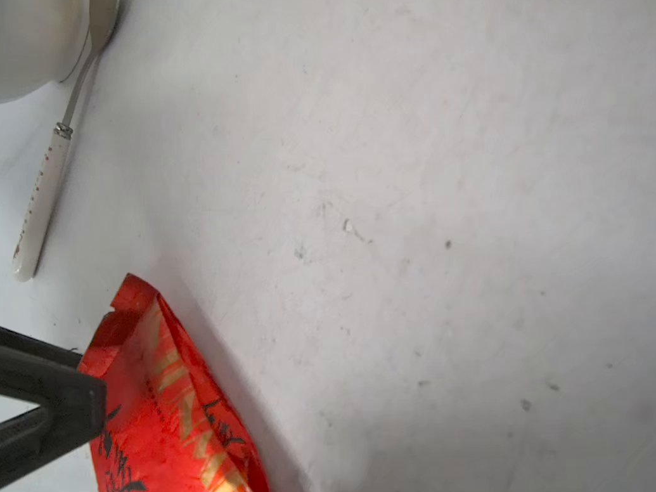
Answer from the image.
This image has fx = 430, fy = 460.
(1) Work out how far the spoon at (62, 135) is from the camera's viewpoint.
a: 13.5 cm
b: 22.9 cm
Solution: b
(2) Next: the tea bag at (168, 438) or point (116, 348), which is closer to the camera?
a: the tea bag at (168, 438)
b: point (116, 348)
Solution: a
(3) What distance separates the spoon at (62, 135) from the tea bag at (168, 438)?
a: 18.7 cm
b: 6.0 cm
c: 10.6 cm
Solution: a
(4) Judge whether point (629, 335) lies more than 3 cm away from the camera.
a: No
b: Yes
Solution: b
(5) Quick one: depth of point (269, 238)?
a: 13.0 cm
b: 25.7 cm
Solution: a
(6) Check if point (490, 390) is closer to camera than point (96, 400).
a: Yes
b: No
Solution: a
